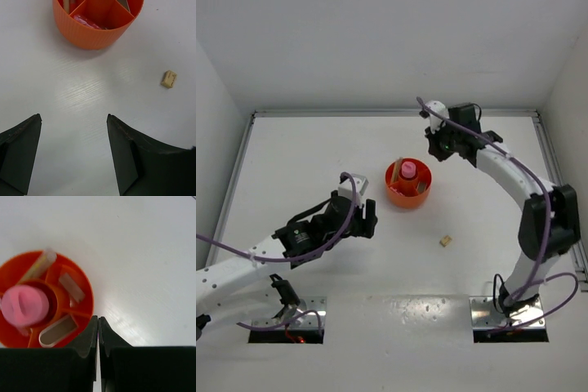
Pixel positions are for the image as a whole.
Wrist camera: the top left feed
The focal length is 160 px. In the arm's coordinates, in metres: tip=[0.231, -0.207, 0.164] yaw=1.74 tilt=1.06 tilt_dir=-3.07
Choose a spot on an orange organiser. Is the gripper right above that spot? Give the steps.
Orange organiser: at (97, 28)
Where the gripper would land: (62, 123)
Offset right in the image ≈ 0.051 m
Offset up in the image ≈ 0.152 m
Image right, in the arm's axes = (cos(yaw), sin(yaw)) = (cos(1.74), sin(1.74)) = (-0.168, 0.986)
Image up, in the arm's axes = (-sin(yaw), cos(yaw)) = (-0.986, -0.168)
Move = offset right × image right + offset up × image up = 0.051 × (-0.168, 0.986) + 0.152 × (-0.986, -0.168) = (-0.158, 0.025) m
Goal = tip + move = (0.231, -0.207) + (-0.158, 0.025) = (0.073, -0.182) m
Length of the move = √((-0.158)² + 0.025²) = 0.160 m
Lined up (within 0.02 m)? 0.160 ≥ 0.02, so no
